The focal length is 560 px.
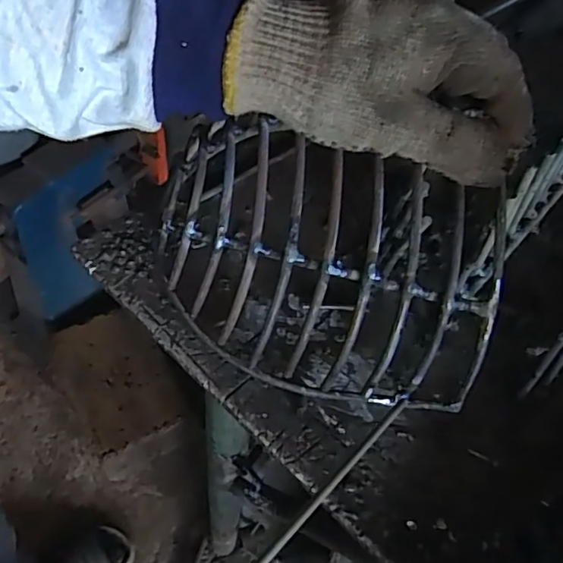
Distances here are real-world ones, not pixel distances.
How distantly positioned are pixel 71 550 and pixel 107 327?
0.428 m

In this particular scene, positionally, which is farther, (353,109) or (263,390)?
(263,390)

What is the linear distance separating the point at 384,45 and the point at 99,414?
0.994 meters

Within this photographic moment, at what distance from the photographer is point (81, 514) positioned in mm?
1109

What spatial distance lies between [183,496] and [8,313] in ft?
2.047

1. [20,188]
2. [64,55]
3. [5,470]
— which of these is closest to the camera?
[64,55]

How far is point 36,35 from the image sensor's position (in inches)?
9.48

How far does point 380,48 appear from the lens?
0.817ft

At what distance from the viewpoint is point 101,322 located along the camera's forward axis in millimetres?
1183

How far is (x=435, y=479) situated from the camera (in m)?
0.293

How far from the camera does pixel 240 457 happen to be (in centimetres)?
61.5

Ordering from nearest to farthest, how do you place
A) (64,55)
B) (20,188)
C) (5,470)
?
1. (64,55)
2. (20,188)
3. (5,470)

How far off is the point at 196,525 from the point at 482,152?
1.026 meters

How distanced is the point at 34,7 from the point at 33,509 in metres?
1.119

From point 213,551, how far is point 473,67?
1.033 metres

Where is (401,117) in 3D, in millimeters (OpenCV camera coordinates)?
(54, -74, 251)

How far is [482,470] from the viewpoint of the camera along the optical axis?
301 mm

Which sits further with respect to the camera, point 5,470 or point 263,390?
point 5,470

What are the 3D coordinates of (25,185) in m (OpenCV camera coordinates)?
(-0.478, -0.179, 1.039)

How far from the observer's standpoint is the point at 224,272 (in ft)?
1.167

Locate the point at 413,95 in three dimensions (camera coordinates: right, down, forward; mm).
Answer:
(60, -85, 254)

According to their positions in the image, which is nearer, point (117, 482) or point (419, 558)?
point (419, 558)

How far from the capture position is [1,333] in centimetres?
132.2
